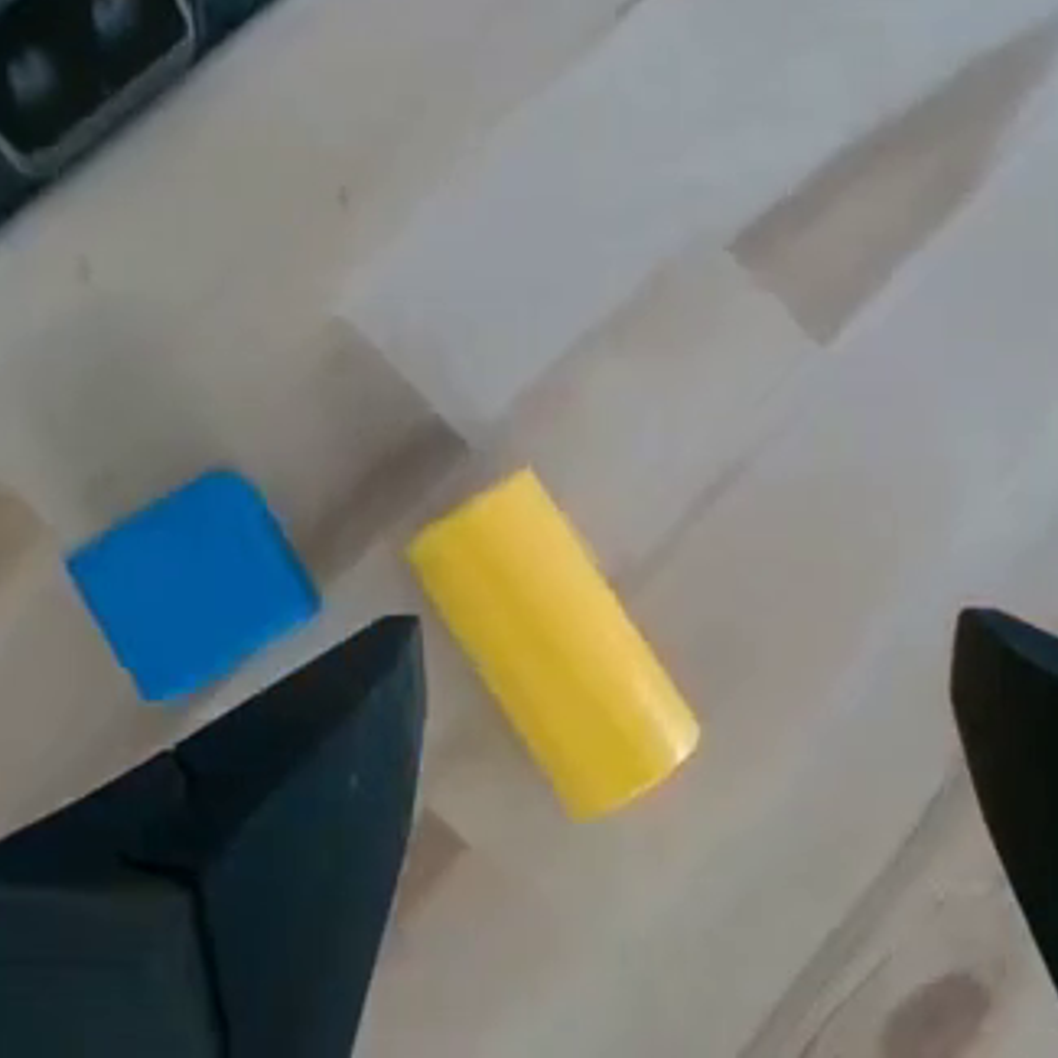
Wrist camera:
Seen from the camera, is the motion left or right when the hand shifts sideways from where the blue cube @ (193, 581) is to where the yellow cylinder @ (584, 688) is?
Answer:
Right.
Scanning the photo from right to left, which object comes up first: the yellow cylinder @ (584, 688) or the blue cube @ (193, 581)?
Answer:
The yellow cylinder.
